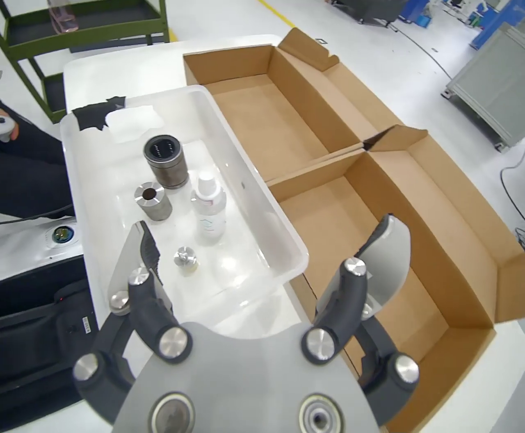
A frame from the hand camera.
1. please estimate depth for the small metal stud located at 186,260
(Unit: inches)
9.2 in from the camera.
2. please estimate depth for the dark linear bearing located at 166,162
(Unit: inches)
10.2 in from the camera.
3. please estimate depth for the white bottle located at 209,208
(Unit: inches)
8.1 in from the camera.
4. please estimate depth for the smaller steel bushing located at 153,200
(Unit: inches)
10.0 in from the camera.
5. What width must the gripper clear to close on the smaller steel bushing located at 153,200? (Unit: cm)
Roughly 3.5 cm.
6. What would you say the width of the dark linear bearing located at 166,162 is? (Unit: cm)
About 5.0 cm.
